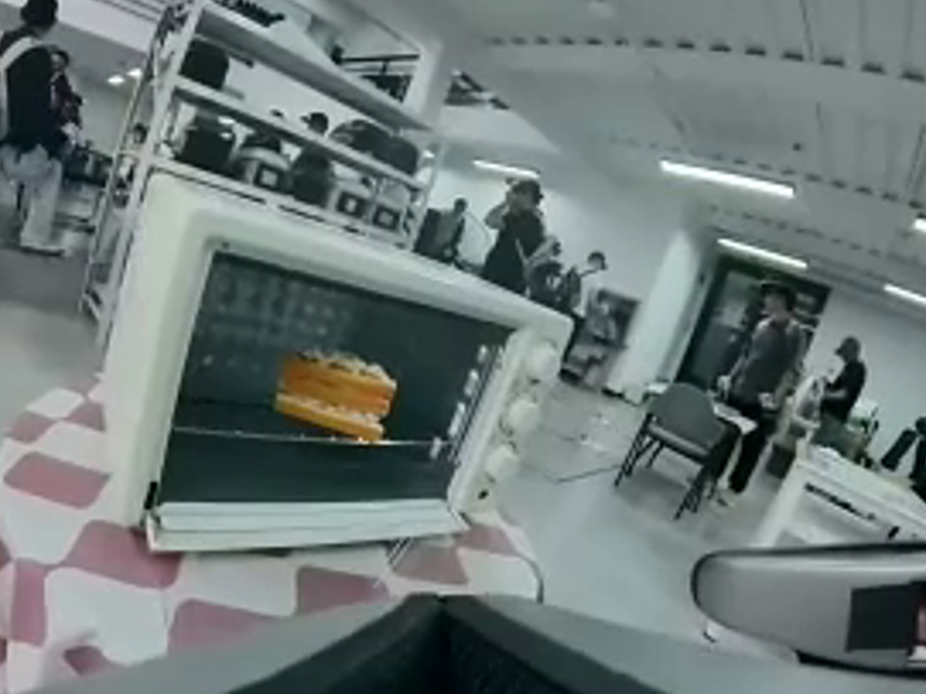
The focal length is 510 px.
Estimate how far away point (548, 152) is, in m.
4.91
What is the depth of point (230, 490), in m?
0.42
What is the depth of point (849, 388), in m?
3.87
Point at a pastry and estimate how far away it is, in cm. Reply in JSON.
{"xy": [333, 394], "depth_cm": 49.1}
